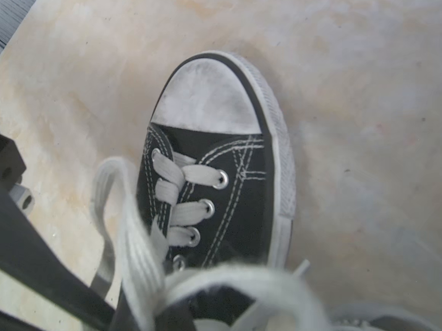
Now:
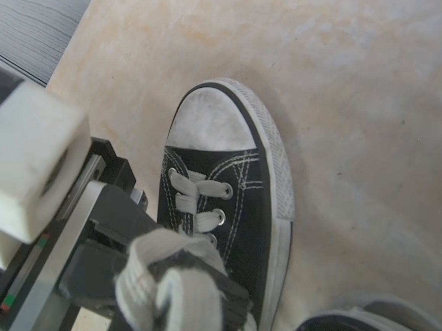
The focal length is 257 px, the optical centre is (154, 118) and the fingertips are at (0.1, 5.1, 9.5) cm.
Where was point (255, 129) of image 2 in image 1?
[261, 112]
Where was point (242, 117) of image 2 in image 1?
[247, 96]
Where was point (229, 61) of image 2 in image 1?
[226, 35]
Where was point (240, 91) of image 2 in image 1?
[246, 67]
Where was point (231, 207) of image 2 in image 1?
[223, 199]
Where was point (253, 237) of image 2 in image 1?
[248, 236]
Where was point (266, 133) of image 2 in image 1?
[272, 117]
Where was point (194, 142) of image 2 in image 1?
[187, 120]
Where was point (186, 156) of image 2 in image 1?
[175, 136]
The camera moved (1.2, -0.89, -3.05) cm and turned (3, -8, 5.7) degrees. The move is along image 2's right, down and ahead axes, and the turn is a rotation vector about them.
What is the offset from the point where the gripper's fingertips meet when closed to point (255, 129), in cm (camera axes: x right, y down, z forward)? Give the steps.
Same point in image 1: (261, 112)
Lens distortion: small
With the camera's turn undone = (261, 112) rotated by (-3, 8, -5.7) degrees = (305, 112)
Shift in x = 305 - 255 = 50 px
Pixels from centre = 305 - 154 = 151 px
Depth = (focal length × move right - pixels from centre × move ahead) / shift = (257 × 1.2 - 151 × (-3.05)) / 50 = (308.4 - (-460.55)) / 50 = 768.95 / 50 = 15.4 cm
Right of the camera = (x - centre x) × depth / focal length = (255 - 154) × 15.4 / 257 = 6.1 cm
Down from the camera = (y - centre y) × depth / focal length = (129 - 118) × 15.4 / 257 = 0.7 cm
Offset = (right, down, depth) - fingertips = (6.1, 0.7, 15.4) - (0.1, 5.1, 9.5) = (6.0, -4.4, 5.9) cm
Between the fingers? no
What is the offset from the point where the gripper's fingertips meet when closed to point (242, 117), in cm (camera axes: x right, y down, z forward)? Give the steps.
Same point in image 1: (247, 96)
Lens distortion: small
With the camera's turn undone = (247, 96) rotated by (-3, 8, -5.7) degrees = (287, 97)
Shift in x = 287 - 242 = 45 px
Pixels from centre = 287 - 154 = 133 px
Depth = (focal length × move right - pixels from centre × move ahead) / shift = (257 × 1.2 - 133 × (-3.05)) / 45 = (308.4 - (-405.65)) / 45 = 714.05 / 45 = 15.9 cm
Right of the camera = (x - centre x) × depth / focal length = (242 - 154) × 15.9 / 257 = 5.4 cm
Down from the camera = (y - centre y) × depth / focal length = (117 - 118) × 15.9 / 257 = -0.1 cm
Offset = (right, down, depth) - fingertips = (5.4, -0.1, 15.9) - (0.1, 5.1, 9.5) = (5.3, -5.2, 6.4) cm
Between the fingers? no
